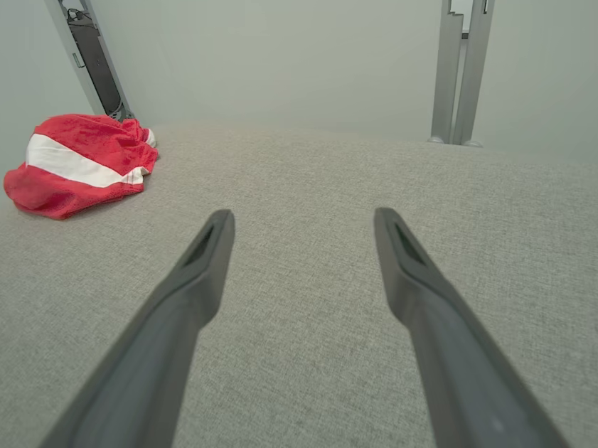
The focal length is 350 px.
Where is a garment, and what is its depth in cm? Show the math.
Position in the image: (89, 153)
Edges: (3, 186), (152, 135)
Size in pixels = √((152 - 3)² + (186 - 135)²) = 157 px
Actual size ≈ 18.8 cm
Distance from the camera = focal length · actual size / size in pixels = 350 · 18.8 / 157 = 41.9 cm
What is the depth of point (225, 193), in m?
0.365
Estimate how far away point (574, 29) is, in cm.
51.8
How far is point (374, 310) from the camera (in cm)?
22.2
